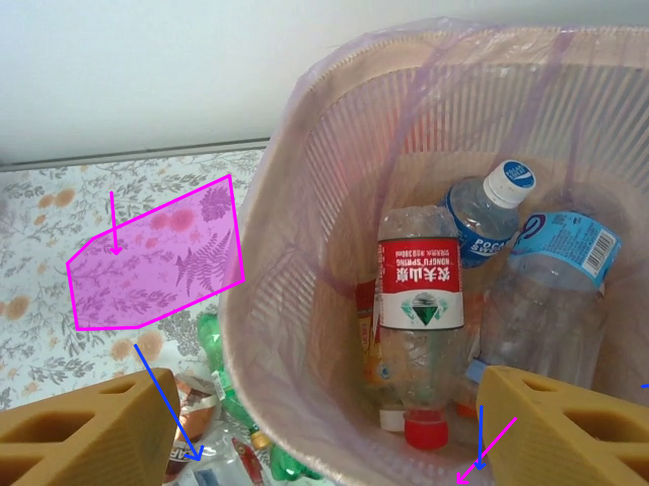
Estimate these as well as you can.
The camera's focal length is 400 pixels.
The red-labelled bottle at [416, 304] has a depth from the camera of 27.7 centimetres.
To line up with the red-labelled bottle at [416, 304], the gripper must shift right.
